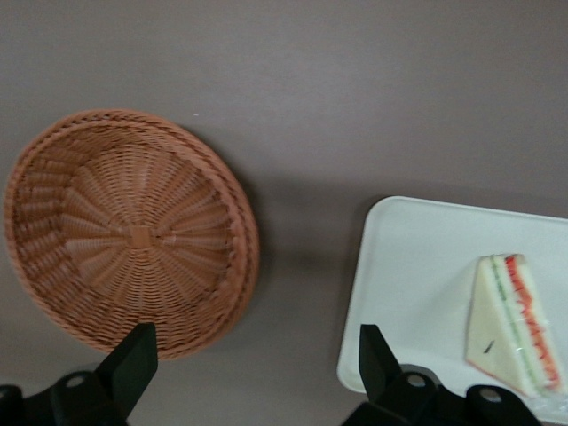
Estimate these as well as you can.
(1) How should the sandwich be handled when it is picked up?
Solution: Grip it gently to avoid crushing it.
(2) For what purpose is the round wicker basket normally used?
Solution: It is normally used for holding or serving items such as bread or fruit.
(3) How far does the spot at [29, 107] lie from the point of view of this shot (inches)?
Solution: 16.0 inches
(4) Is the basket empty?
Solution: Yes, it is empty.
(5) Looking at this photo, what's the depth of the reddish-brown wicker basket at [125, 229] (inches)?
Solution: 16.6 inches
